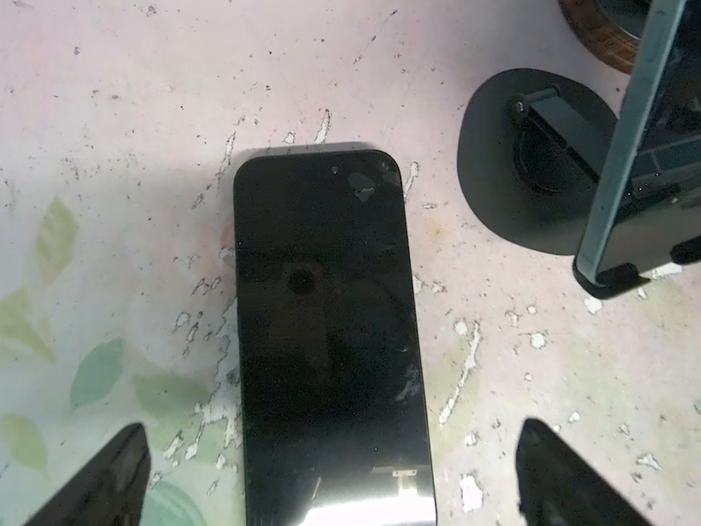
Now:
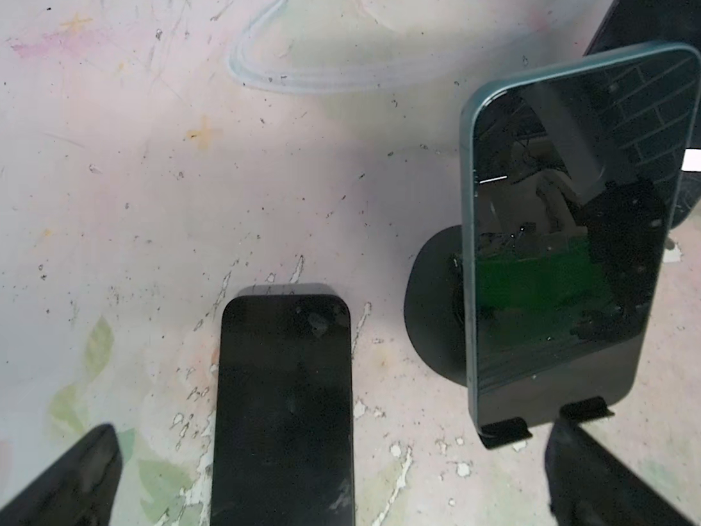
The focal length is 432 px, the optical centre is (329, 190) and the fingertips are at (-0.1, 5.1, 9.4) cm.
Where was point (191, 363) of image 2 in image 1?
[193, 249]
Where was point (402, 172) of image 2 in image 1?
[442, 8]
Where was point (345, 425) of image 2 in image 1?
[408, 304]
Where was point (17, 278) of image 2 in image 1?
out of view
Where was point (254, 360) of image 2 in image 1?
[283, 239]
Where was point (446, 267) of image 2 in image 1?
[503, 118]
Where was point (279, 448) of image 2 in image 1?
[326, 341]
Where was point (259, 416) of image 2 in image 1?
[296, 307]
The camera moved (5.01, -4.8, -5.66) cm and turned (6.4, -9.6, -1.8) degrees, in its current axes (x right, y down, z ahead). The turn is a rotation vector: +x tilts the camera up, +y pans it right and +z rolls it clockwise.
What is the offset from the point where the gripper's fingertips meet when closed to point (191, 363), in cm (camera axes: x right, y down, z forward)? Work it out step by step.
Same point in image 1: (193, 249)
Lens distortion: small
Corrected for the turn = (193, 249) rotated by (-6.4, 9.6, 1.8) degrees = (265, 293)
Parallax in x = 265 - 191 = 74 px
Pixels from centre = 265 - 329 = -64 px
Depth = (focal length · move right - pixels from centre · move ahead) / parallax = (432 · 5.01 - (-64) · (-5.66)) / 74 = (2164.32 - 362.24) / 74 = 1802.08 / 74 = 24.4 cm
Right of the camera ≈ -7.7 cm
Down from the camera ≈ 9.0 cm
From the fingertips = (right, down, depth) - fingertips = (-7.7, 9.0, 24.4) - (-0.1, 5.1, 9.4) = (-7.6, 3.9, 15.0) cm
Between the fingers? no
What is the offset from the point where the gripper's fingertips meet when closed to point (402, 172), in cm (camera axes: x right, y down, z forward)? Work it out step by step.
Same point in image 1: (442, 8)
Lens distortion: small
Corrected for the turn = (442, 8) rotated by (-6.4, 9.6, 1.8) degrees = (522, 58)
Parallax in x = 522 - 402 = 120 px
Pixels from centre = 522 - 329 = 193 px
Depth = (focal length · move right - pixels from centre · move ahead) / parallax = (432 · 5.01 - 193 · (-5.66)) / 120 = (2164.32 - (-1092.38)) / 120 = 3256.7 / 120 = 27.1 cm
Right of the camera = (x - centre x) · depth / focal length = (402 - 329) · 27.1 / 432 = 4.6 cm
Down from the camera = (y - centre y) · depth / focal length = (172 - 190) · 27.1 / 432 = -1.1 cm
From the fingertips = (right, down, depth) - fingertips = (4.6, -1.1, 27.1) - (-0.1, 5.1, 9.4) = (4.7, -6.2, 17.7) cm
Between the fingers? no
